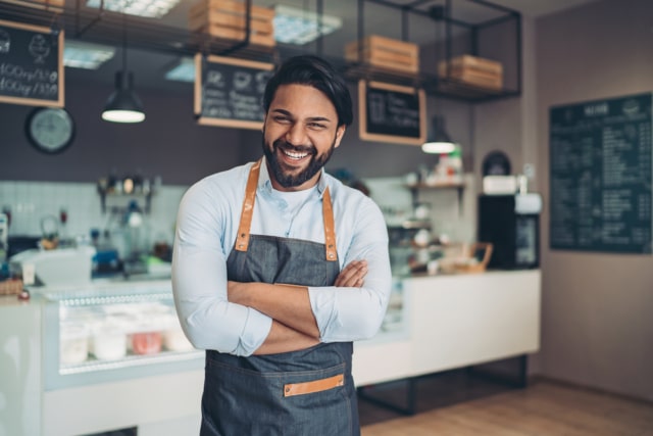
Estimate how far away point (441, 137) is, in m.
4.61
